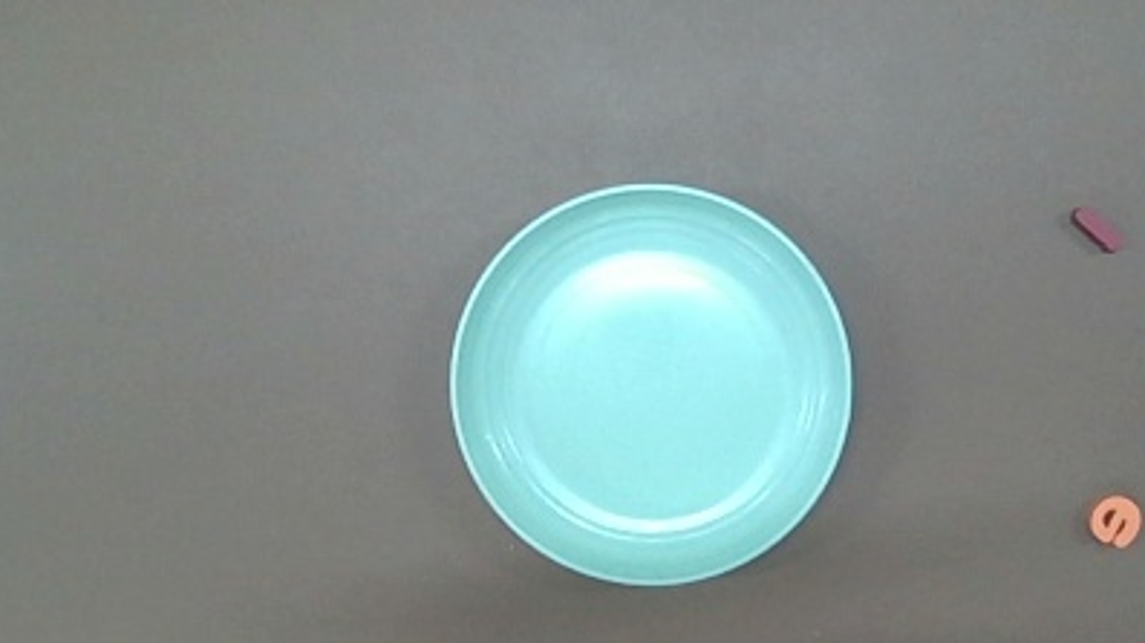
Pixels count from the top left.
The green plate is approximately 20 cm in width.
